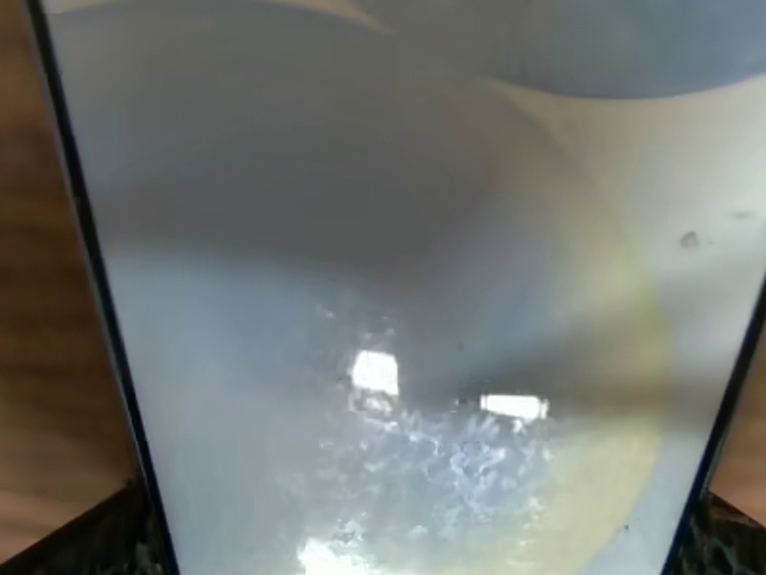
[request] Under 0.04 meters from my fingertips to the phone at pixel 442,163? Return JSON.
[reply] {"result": false}
